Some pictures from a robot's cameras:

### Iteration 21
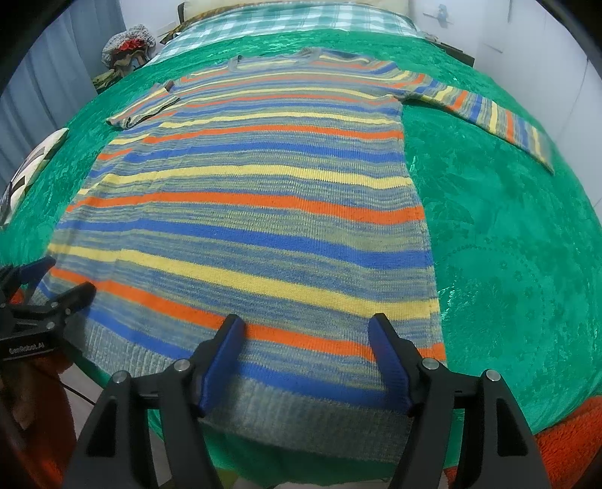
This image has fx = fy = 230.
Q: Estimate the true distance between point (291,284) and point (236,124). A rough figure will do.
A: 17 centimetres
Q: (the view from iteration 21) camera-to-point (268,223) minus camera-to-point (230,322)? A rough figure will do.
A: 4 centimetres

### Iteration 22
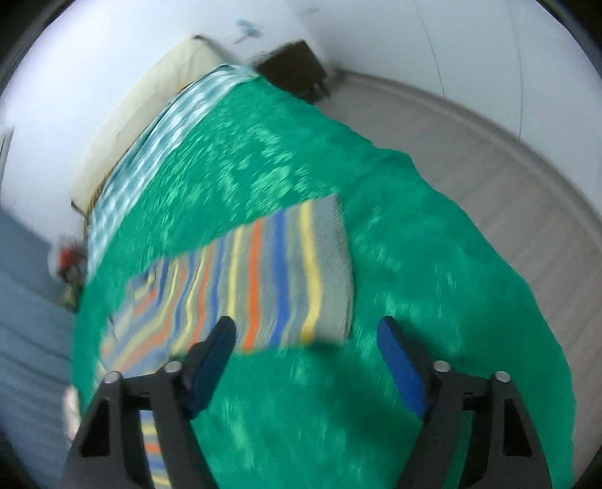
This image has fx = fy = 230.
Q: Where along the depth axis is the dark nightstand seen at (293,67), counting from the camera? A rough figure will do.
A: 109 centimetres
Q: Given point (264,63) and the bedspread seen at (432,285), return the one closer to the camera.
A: the bedspread seen at (432,285)
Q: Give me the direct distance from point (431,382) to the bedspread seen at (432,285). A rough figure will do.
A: 7 centimetres
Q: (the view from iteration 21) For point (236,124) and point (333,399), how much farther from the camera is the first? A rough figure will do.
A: 10 centimetres
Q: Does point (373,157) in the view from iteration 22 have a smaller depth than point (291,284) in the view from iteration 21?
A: no

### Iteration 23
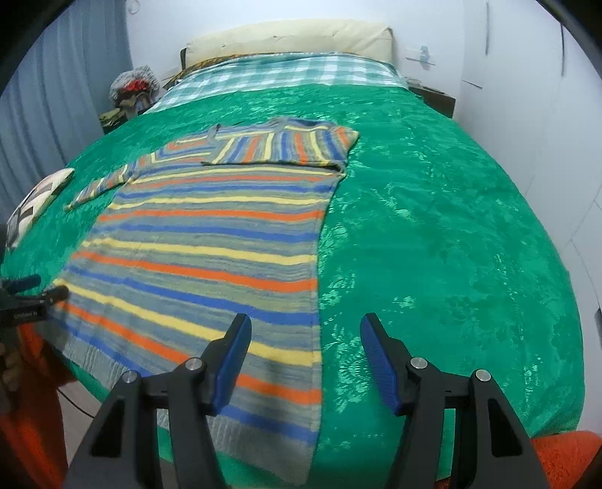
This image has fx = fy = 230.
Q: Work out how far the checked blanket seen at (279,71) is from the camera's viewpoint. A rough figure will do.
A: 110 centimetres
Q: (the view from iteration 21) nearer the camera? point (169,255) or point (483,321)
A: point (483,321)
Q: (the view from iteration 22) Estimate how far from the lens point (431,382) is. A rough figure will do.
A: 6 centimetres
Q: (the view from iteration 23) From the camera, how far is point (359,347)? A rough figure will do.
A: 15 centimetres
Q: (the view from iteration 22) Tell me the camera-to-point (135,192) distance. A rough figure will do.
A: 102 centimetres
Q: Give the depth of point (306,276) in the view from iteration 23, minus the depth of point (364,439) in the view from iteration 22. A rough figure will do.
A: 9 centimetres
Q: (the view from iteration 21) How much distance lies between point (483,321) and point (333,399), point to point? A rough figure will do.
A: 10 centimetres
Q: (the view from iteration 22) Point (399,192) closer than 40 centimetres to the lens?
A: yes
